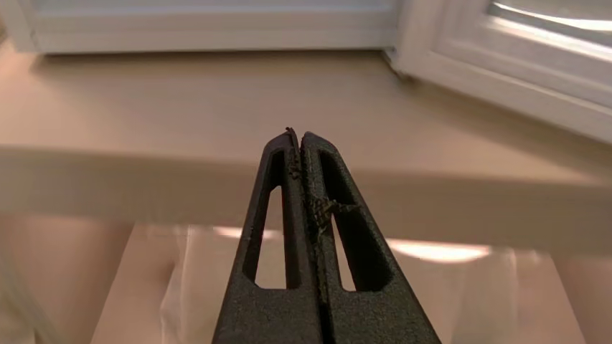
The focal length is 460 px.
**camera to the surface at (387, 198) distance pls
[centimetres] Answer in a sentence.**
From where the picture was taken, the surface at (387, 198) is about 38 cm away.

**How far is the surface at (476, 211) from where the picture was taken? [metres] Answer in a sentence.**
The camera is separated from the surface at (476, 211) by 0.39 m.

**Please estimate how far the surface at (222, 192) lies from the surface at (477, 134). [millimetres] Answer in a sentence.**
The 3D distance between the surface at (222, 192) and the surface at (477, 134) comes to 211 mm.

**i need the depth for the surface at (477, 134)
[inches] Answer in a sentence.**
From the viewpoint of this photo, the surface at (477, 134) is 15 in away.

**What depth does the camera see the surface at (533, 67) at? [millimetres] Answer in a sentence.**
From the viewpoint of this photo, the surface at (533, 67) is 363 mm away.

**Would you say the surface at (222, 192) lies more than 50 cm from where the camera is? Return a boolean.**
False

